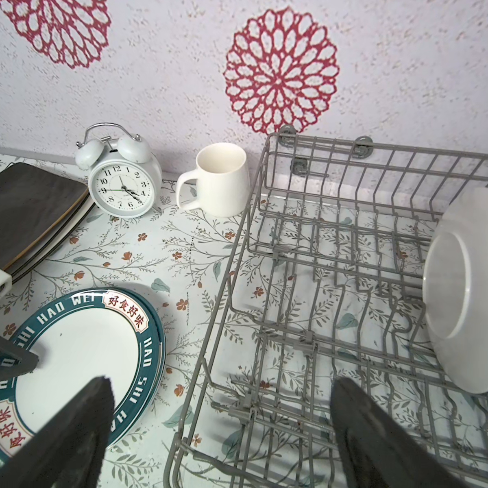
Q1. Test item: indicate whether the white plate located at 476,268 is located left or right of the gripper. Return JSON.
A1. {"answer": "right"}

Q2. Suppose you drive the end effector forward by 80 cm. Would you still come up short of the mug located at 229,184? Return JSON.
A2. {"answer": false}

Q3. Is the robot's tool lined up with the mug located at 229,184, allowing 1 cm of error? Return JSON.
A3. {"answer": false}

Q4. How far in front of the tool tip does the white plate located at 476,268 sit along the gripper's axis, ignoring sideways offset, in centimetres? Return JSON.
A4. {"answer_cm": 14.3}

